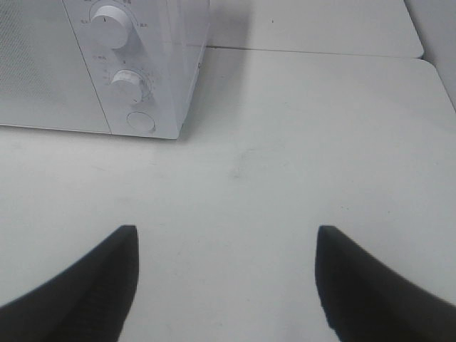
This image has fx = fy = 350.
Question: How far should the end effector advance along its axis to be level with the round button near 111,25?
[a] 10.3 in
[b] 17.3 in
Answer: [a]

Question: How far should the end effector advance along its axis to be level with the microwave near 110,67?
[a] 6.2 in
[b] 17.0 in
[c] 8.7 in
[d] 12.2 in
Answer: [d]

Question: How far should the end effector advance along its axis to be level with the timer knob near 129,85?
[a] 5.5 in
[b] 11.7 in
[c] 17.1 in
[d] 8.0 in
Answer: [b]

